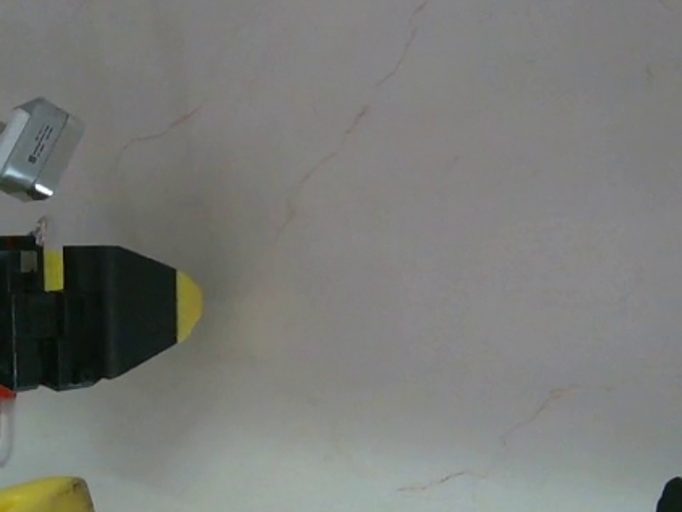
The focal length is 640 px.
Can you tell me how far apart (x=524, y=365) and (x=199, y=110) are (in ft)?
0.826

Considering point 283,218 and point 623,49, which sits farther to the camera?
point 283,218

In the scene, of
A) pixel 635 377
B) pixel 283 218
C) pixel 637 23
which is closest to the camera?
pixel 635 377

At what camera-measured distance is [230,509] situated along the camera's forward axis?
327 millimetres

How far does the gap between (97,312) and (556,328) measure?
19.4 cm

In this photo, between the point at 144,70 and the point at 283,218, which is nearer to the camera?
the point at 283,218

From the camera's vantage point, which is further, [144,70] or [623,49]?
[144,70]

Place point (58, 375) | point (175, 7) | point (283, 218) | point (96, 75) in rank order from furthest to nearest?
point (96, 75) → point (175, 7) → point (283, 218) → point (58, 375)

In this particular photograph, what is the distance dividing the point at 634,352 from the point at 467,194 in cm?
9.7

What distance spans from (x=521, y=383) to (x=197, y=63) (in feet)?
0.917

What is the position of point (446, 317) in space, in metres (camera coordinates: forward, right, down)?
(0.277, 0.047, 0.027)

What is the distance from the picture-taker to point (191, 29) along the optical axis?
412mm

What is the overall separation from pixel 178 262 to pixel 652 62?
10.60 inches

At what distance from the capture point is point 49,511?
83 millimetres

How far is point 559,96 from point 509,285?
8.2 centimetres

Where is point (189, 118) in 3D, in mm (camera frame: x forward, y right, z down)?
(399, -92, -84)

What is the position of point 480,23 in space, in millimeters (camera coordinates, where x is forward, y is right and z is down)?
(293, 64, -107)

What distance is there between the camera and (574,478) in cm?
23.4

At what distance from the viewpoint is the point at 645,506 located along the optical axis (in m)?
0.219

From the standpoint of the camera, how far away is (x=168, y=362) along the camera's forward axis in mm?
372

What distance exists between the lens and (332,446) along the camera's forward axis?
0.299m

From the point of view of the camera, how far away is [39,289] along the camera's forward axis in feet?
0.906

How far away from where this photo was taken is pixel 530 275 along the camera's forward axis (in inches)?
10.17
